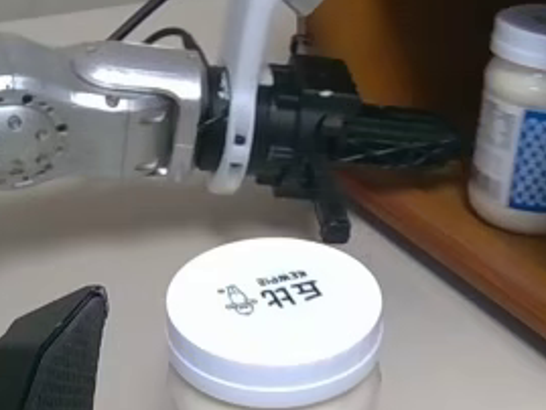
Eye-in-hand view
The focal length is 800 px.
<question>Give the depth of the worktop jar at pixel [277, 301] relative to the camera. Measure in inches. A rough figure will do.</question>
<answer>8 in</answer>
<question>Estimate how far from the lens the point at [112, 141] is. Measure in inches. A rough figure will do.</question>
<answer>13 in</answer>
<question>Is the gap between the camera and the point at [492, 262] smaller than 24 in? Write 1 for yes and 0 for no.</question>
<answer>1</answer>
